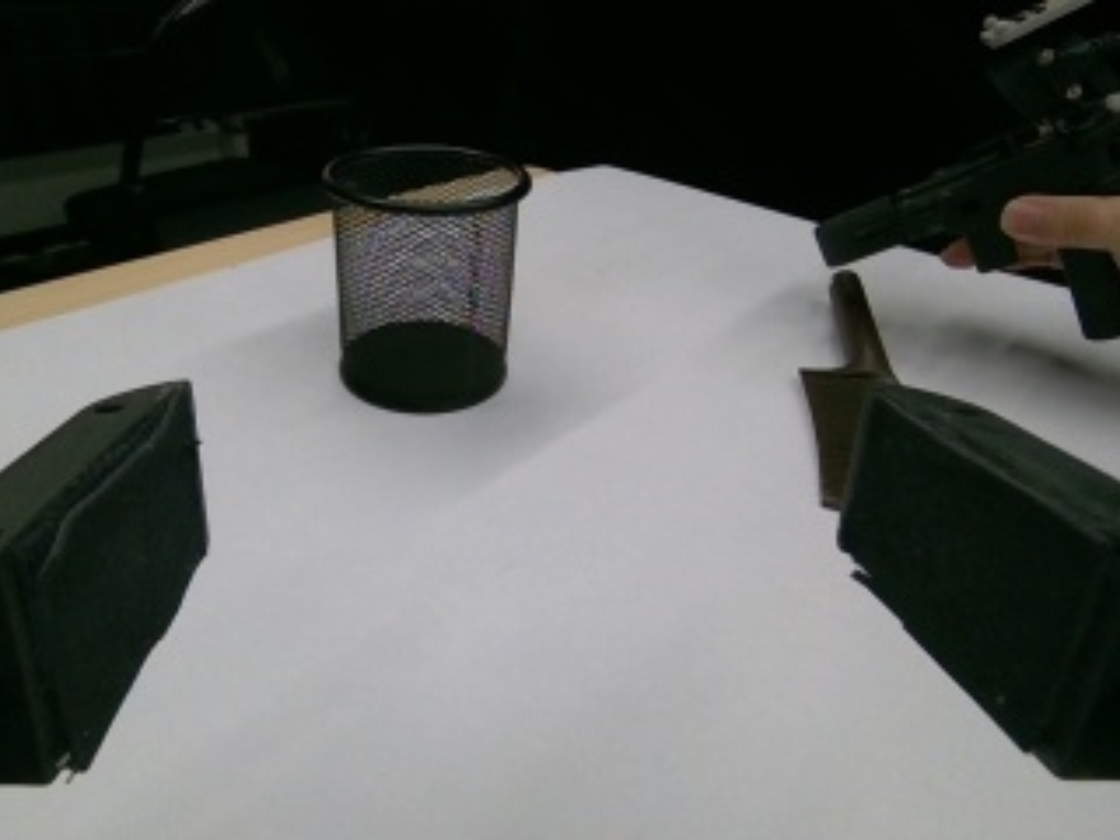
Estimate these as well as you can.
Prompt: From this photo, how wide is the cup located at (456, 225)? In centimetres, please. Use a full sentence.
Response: The true width of the cup located at (456, 225) is 7.7 centimetres.

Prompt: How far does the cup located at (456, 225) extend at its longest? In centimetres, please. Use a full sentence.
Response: The real-world length of the cup located at (456, 225) comes to approximately 12.9 centimetres.

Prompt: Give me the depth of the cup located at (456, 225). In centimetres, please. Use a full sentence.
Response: Relative to the camera, the cup located at (456, 225) sits at a depth of 30.4 centimetres.

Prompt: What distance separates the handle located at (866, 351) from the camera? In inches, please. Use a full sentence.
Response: The camera is separated from the handle located at (866, 351) by 15.4 inches.

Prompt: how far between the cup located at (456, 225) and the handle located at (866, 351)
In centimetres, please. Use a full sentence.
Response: The real-world distance between the cup located at (456, 225) and the handle located at (866, 351) is approximately 23.0 centimetres.

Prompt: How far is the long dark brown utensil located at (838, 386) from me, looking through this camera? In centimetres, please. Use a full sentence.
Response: Seen from the camera, the long dark brown utensil located at (838, 386) lies at a depth of 37.5 centimetres.

